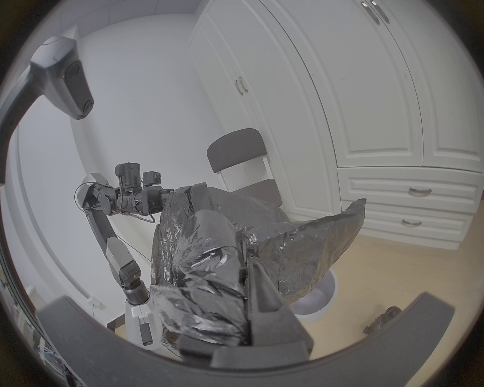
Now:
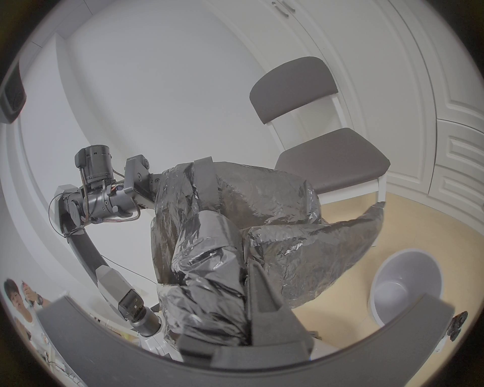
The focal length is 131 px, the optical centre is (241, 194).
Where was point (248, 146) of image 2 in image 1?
hidden
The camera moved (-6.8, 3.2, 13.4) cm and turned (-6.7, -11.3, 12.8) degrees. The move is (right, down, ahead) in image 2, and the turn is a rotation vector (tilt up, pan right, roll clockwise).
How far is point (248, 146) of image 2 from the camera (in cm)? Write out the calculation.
Same point in image 1: hidden, so can't triangulate
Depth ≈ 88.8 cm
